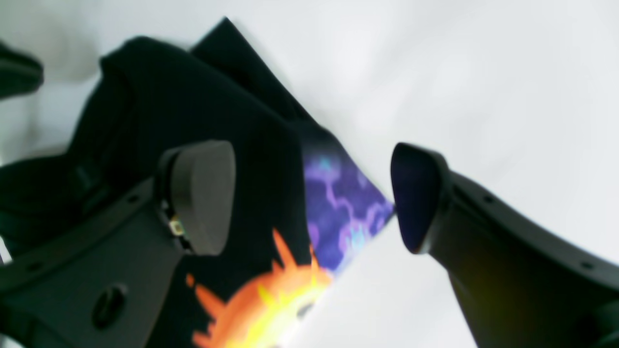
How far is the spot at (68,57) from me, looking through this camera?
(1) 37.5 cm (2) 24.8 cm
(2)
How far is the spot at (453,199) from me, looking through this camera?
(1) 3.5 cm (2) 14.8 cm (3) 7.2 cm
(3)
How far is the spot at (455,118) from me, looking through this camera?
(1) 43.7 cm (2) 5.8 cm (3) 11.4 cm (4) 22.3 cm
(4)
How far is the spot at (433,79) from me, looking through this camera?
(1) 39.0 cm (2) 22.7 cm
(2)
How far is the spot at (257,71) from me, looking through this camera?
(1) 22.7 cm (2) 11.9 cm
(1)
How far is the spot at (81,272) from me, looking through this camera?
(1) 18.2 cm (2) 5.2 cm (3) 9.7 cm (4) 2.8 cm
(2)
